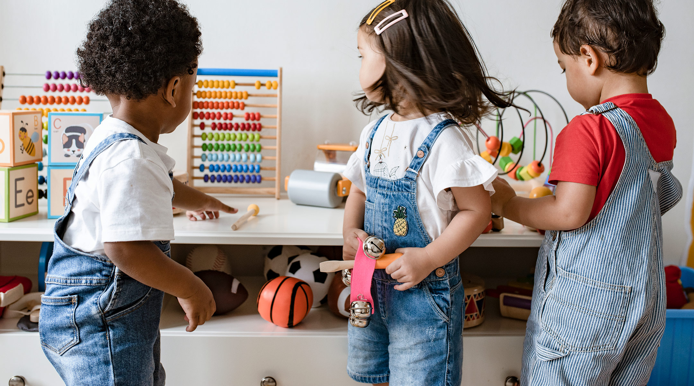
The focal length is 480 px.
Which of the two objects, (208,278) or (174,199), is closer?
(174,199)

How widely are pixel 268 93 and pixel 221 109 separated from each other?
169 millimetres

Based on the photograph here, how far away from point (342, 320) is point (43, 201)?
3.21 feet

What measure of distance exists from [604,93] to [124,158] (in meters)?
0.85

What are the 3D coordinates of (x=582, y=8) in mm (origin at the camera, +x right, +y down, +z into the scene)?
(438, -342, 896)

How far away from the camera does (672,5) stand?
63.1 inches

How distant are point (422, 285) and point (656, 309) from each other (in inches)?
17.1

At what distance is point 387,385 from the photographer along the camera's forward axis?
1.03 metres

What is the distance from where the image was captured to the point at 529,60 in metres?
1.64

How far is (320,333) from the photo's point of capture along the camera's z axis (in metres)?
1.18

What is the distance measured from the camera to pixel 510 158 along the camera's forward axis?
155 centimetres

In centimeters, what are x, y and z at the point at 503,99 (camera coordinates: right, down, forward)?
(40, -24, 122)

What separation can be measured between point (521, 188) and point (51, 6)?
1.61 meters

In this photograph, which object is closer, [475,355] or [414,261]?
[414,261]

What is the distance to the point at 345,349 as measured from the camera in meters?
1.17

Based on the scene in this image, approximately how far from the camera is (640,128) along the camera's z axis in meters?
0.86

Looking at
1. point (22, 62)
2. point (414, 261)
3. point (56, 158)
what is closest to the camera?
point (414, 261)

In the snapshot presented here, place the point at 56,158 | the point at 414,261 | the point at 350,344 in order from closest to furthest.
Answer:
the point at 414,261 < the point at 350,344 < the point at 56,158

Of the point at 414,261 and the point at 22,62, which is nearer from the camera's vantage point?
the point at 414,261

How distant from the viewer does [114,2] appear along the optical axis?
2.62 feet

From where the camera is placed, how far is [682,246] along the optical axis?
5.51 feet

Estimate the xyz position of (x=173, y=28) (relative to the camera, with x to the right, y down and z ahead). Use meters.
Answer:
(-0.30, -0.28, 0.82)

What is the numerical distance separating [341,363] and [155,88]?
2.47ft
